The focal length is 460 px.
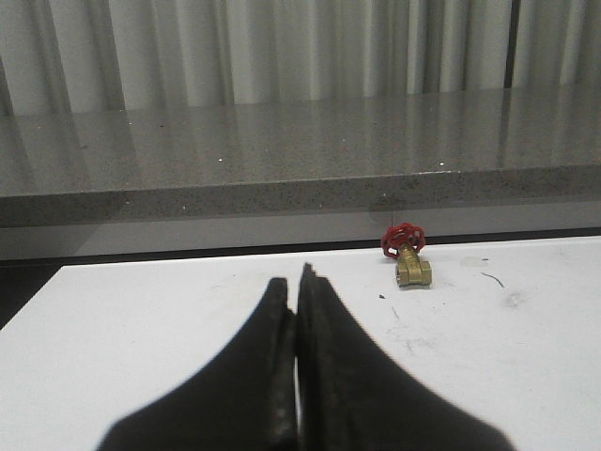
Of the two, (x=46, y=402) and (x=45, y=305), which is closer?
(x=46, y=402)

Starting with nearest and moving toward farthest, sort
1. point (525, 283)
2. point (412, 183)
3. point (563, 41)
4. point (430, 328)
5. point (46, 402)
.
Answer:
point (46, 402), point (430, 328), point (525, 283), point (412, 183), point (563, 41)

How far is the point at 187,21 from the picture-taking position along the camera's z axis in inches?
40.96

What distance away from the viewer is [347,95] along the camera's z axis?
117.1cm

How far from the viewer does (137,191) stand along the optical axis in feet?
1.833

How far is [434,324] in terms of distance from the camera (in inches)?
16.90

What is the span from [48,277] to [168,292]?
0.168m

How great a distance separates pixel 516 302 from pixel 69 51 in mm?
1043

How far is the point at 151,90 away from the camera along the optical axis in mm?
1102

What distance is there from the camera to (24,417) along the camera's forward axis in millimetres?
352

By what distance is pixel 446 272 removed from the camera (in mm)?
516

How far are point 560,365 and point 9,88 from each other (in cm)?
119.0

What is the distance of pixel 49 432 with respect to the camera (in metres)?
0.337

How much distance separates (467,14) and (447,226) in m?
0.734

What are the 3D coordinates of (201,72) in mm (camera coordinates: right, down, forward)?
(-235, -311, 1090)

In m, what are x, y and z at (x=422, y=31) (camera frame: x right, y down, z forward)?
(0.284, -0.407, 1.091)

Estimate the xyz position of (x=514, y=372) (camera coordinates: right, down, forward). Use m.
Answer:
(0.168, 0.132, 0.367)

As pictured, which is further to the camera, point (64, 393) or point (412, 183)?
point (412, 183)

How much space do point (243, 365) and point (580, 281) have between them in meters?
0.507

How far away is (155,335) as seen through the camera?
0.439m

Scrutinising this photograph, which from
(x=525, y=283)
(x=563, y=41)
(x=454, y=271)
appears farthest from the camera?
(x=563, y=41)

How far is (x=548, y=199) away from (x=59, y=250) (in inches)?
24.11

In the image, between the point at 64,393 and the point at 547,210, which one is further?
the point at 547,210
